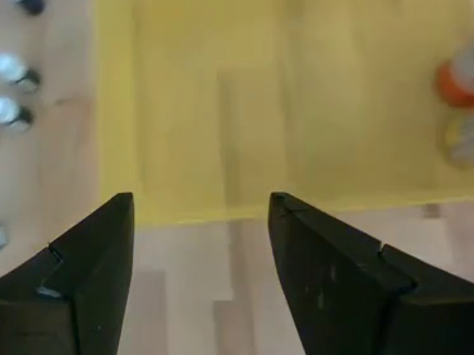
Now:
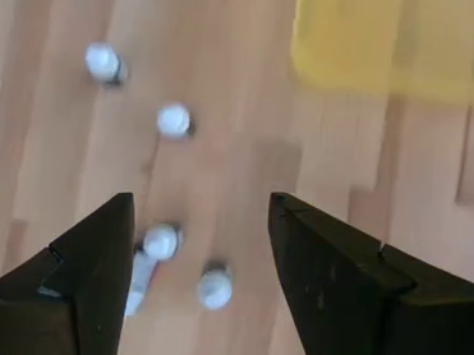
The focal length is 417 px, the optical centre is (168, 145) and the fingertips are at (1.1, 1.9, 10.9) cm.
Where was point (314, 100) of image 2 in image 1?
[167, 234]
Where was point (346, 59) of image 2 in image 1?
[186, 192]
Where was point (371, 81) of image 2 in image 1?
[210, 207]
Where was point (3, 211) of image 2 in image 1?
out of view
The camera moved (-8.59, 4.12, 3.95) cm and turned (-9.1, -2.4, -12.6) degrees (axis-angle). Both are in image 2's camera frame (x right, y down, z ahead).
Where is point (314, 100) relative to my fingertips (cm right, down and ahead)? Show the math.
Same point in image 1: (167, 234)
Lens distortion: small
Corrected for the turn = (167, 234) rotated by (9.1, 2.4, 12.6) degrees = (172, 167)
Parallax in x = 172 - 314 = -142 px
Pixels from centre = 172 - 168 = 4 px
Depth = (focal length × move right - pixels from centre × move ahead) / parallax = (417 × (-8.59) - 4 × 3.95) / (-142) = (-3582.03 - 15.8) / (-142) = -3597.83 / (-142) = 25.3 cm
Right of the camera = (x - centre x) × depth / focal length = (314 - 168) × 25.3 / 417 = 8.9 cm
Down from the camera = (y - centre y) × depth / focal length = (100 - 145) × 25.3 / 417 = -2.7 cm
From the fingertips = (right, down, depth) - fingertips = (8.9, -2.7, 25.3) - (1.1, 1.9, 10.9) = (7.8, -4.6, 14.4) cm
Between the fingers? no
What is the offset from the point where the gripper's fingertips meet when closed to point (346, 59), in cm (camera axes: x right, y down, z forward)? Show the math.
Same point in image 1: (186, 192)
Lens distortion: small
Corrected for the turn = (186, 192) rotated by (9.1, 2.4, 12.6) degrees = (200, 131)
Parallax in x = 200 - 346 = -146 px
Pixels from centre = 200 - 168 = 32 px
Depth = (focal length × move right - pixels from centre × move ahead) / parallax = (417 × (-8.59) - 32 × 3.95) / (-146) = (-3582.03 - 126.4) / (-146) = -3708.43 / (-146) = 25.4 cm
Right of the camera = (x - centre x) × depth / focal length = (346 - 168) × 25.4 / 417 = 10.8 cm
Down from the camera = (y - centre y) × depth / focal length = (59 - 145) × 25.4 / 417 = -5.2 cm
From the fingertips = (right, down, depth) - fingertips = (10.8, -5.2, 25.4) - (1.1, 1.9, 10.9) = (9.7, -7.1, 14.5) cm
Between the fingers? no
